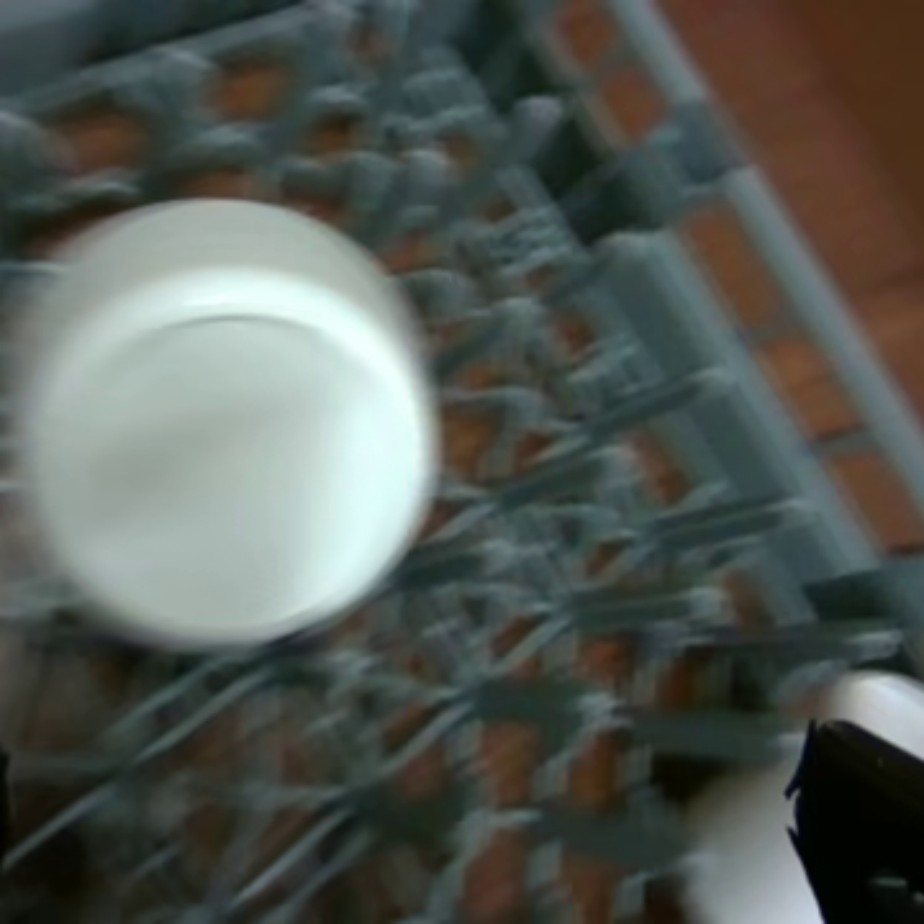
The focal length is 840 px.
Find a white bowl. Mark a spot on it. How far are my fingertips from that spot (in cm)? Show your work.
Where the fingertips would meet: pixel (398, 764), depth ≈ 9.5 cm
White bowl: pixel (229, 409), depth ≈ 18.0 cm
Forward = object depth - fingertip depth = 18.0 - 9.5 = 8.5 cm
Right of the fingertips ≈ -3.7 cm
Down from the fingertips ≈ -4.5 cm
Distance = √(forward² + right² + down²) = √(8.5² + (-3.7)² + (-4.5)²) = 10.3 cm
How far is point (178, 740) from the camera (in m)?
0.25
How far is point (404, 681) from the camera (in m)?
0.28
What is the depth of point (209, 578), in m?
0.19
